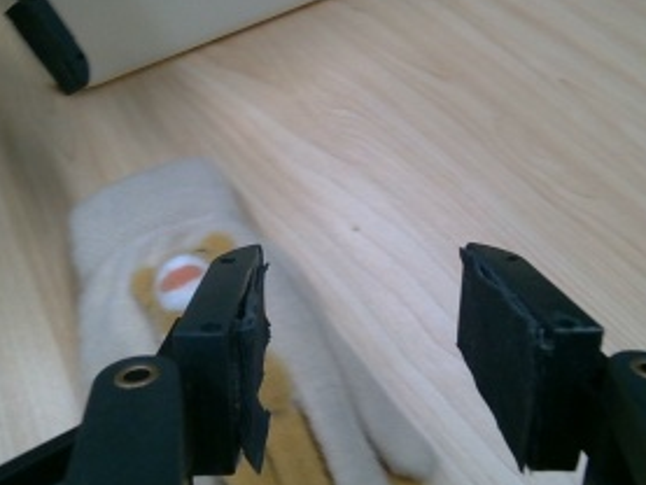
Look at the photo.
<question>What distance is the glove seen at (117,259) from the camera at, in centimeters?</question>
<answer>~20.7 cm</answer>
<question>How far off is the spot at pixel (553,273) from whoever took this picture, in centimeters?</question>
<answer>~24.7 cm</answer>
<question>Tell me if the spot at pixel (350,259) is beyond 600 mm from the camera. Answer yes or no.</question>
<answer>No</answer>
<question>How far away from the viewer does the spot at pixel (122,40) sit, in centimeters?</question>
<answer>~32.1 cm</answer>
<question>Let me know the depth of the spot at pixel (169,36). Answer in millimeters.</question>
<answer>~338 mm</answer>
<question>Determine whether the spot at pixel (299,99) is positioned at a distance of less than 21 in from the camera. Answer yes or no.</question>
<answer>Yes</answer>
